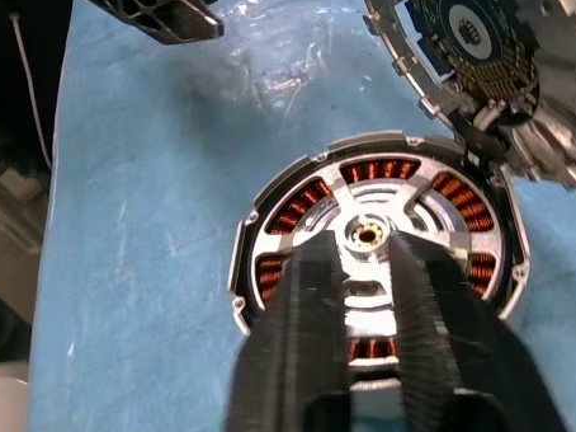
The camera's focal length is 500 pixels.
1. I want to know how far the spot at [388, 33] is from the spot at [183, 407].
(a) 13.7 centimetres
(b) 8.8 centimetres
a
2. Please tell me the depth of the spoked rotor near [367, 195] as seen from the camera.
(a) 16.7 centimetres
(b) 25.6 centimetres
a
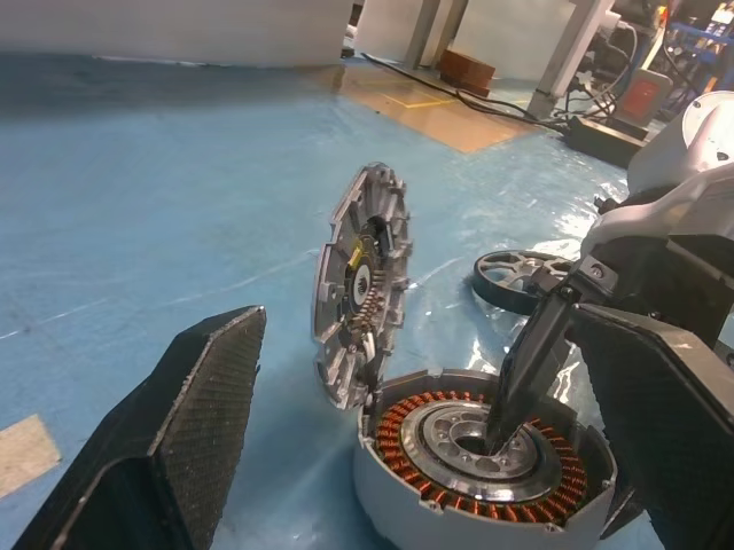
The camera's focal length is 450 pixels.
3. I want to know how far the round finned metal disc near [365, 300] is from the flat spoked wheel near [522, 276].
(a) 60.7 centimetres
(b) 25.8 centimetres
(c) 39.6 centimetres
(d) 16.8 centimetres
d
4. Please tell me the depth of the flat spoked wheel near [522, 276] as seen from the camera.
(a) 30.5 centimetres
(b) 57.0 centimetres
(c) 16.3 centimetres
a
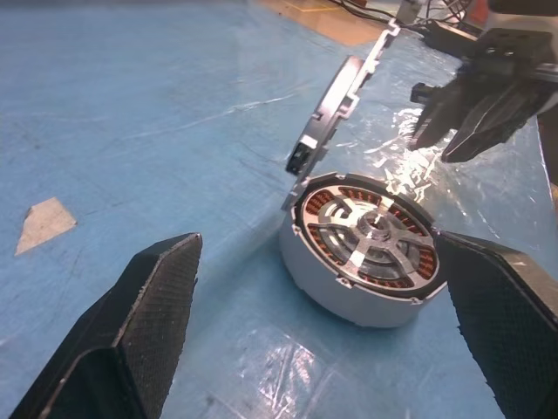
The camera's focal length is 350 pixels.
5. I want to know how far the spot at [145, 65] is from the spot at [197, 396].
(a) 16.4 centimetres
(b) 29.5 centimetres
b
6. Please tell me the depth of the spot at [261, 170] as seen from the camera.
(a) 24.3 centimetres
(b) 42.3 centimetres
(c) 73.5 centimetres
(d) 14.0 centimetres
a
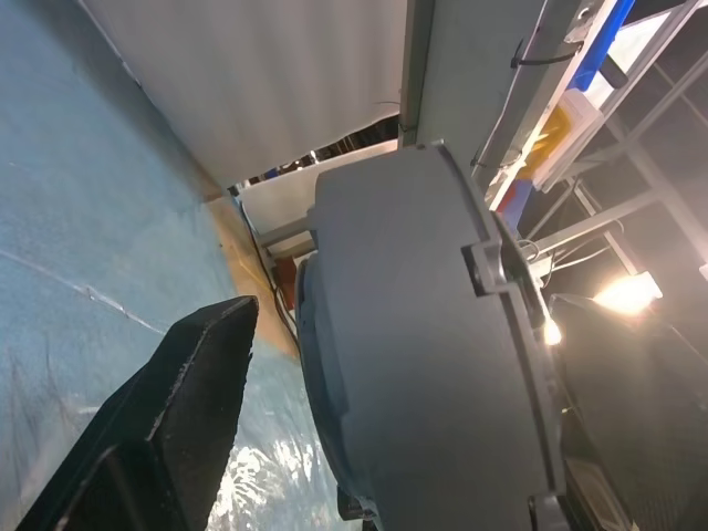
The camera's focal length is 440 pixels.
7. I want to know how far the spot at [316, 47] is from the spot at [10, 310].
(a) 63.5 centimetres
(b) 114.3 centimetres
a
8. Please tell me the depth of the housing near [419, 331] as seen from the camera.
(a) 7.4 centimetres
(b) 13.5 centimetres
a
